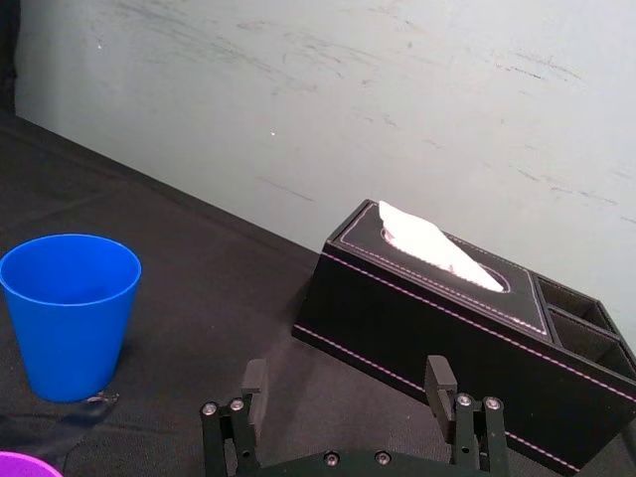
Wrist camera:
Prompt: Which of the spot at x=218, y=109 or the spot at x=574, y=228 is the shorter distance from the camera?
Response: the spot at x=574, y=228

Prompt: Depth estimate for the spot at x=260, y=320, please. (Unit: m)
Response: about 0.34 m

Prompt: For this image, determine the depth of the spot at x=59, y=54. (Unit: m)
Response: about 0.80 m

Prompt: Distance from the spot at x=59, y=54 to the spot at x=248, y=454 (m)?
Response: about 0.96 m

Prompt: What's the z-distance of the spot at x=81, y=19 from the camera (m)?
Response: about 0.75 m

